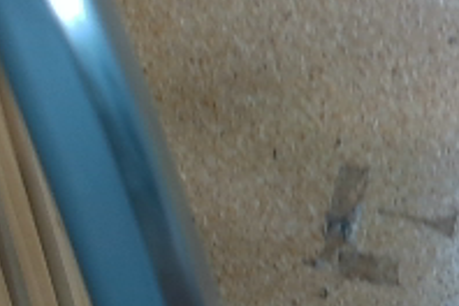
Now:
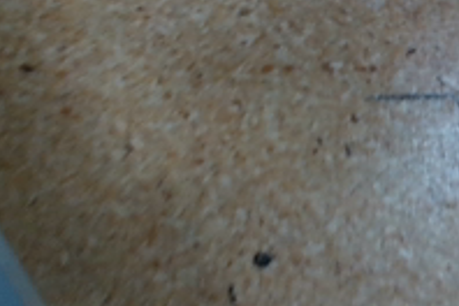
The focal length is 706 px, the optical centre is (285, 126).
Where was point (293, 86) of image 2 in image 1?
out of view
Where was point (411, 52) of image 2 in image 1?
out of view
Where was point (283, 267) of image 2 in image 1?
out of view
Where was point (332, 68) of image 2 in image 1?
out of view
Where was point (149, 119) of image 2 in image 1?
out of view
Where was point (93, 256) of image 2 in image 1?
[456, 155]
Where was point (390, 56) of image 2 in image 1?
out of view
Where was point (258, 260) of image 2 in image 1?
out of view
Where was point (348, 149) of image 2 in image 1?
out of view
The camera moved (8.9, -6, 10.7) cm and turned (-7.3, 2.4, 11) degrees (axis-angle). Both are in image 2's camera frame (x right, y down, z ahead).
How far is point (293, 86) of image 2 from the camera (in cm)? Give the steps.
Match in image 1: out of view, so can't triangulate
Depth by eye: about 13.3 cm
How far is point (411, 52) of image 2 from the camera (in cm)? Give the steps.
Match in image 1: out of view, so can't triangulate
Depth by eye: about 12.8 cm
